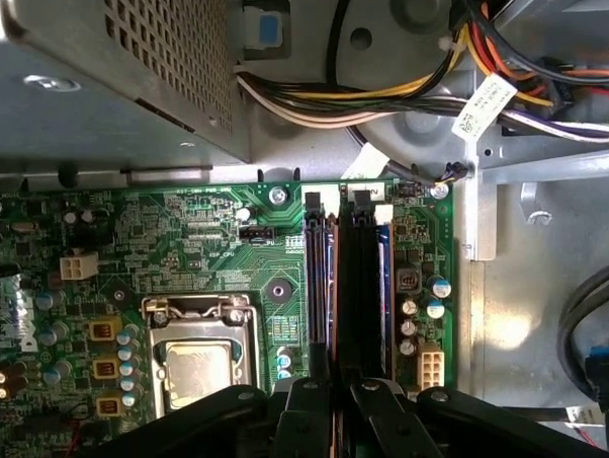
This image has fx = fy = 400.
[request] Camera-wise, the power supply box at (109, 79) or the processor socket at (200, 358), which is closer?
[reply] the power supply box
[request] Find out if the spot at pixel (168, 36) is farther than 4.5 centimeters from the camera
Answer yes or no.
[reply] yes
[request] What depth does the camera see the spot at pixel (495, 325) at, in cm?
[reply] 20.1 centimeters
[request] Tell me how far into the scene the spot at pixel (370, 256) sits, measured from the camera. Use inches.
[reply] 6.5 inches
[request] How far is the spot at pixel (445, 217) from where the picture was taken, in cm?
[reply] 18.2 centimeters
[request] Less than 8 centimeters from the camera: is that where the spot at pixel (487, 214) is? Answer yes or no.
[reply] no
